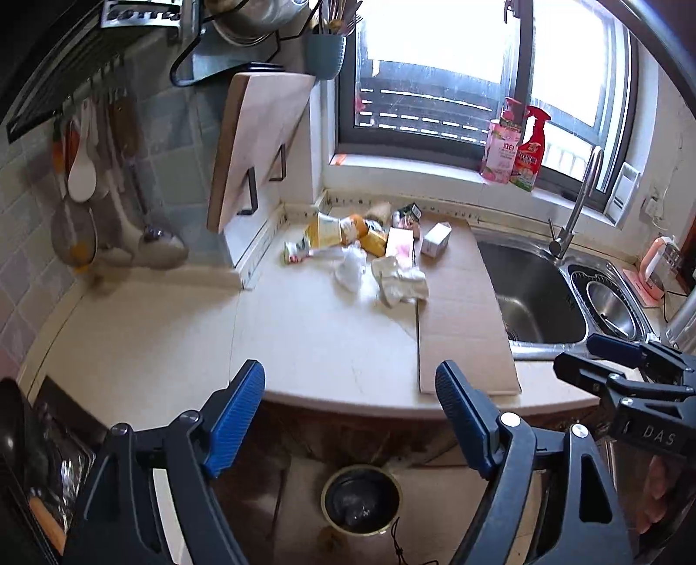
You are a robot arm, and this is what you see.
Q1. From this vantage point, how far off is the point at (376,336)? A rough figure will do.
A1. Roughly 0.41m.

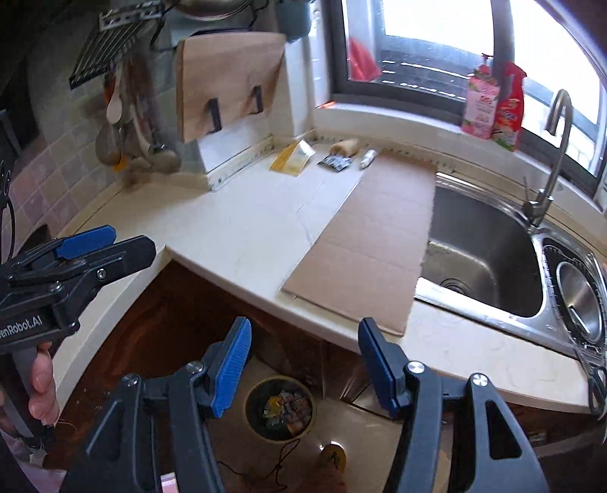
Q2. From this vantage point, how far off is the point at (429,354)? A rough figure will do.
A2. Roughly 0.21m.

